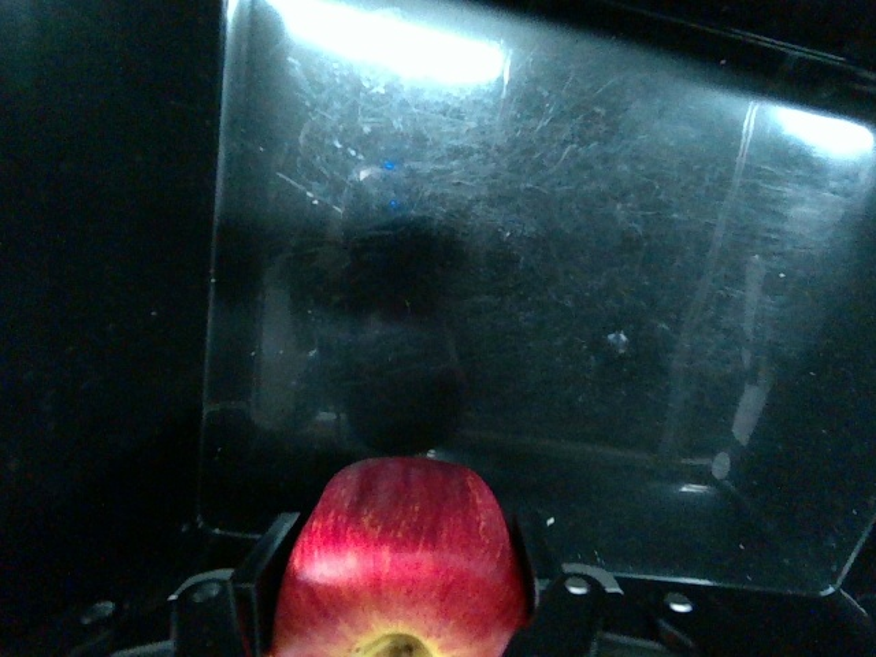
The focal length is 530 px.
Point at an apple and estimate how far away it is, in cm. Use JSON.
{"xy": [405, 568], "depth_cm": 11.7}
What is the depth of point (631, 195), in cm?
18.7
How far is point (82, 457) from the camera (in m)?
0.130
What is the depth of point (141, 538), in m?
0.170
